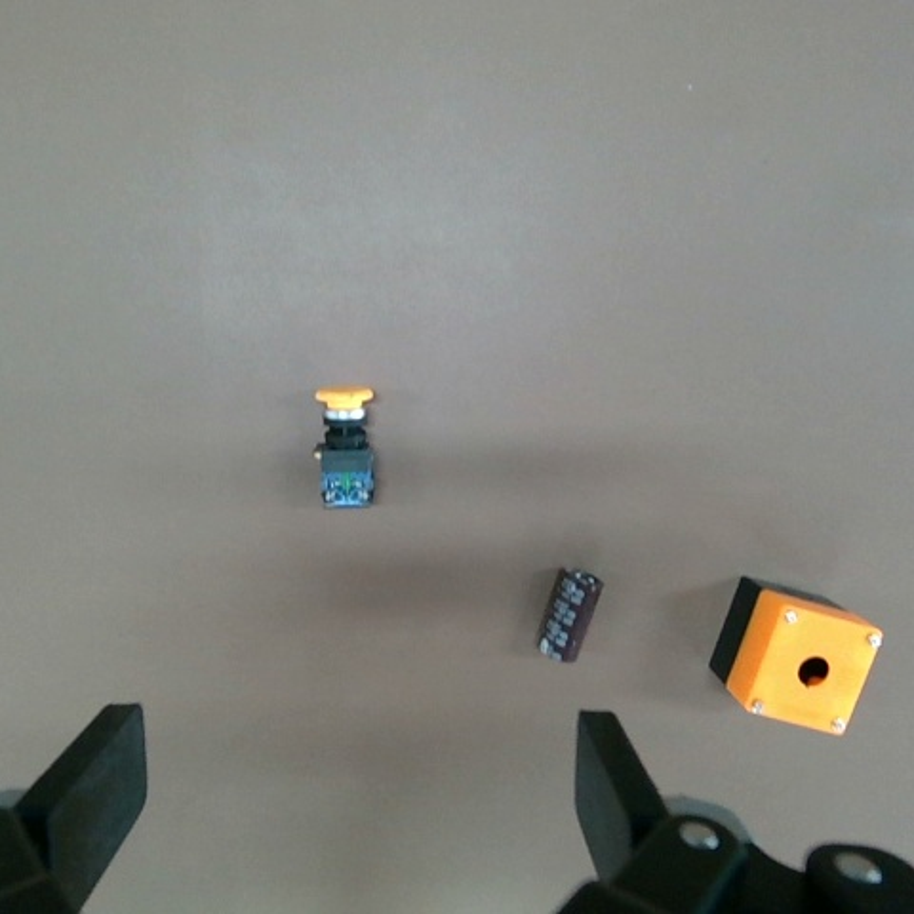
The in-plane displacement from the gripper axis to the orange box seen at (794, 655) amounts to 26.4 centimetres to the right and 10.6 centimetres down.
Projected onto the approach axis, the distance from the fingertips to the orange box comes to 30.7 centimetres.
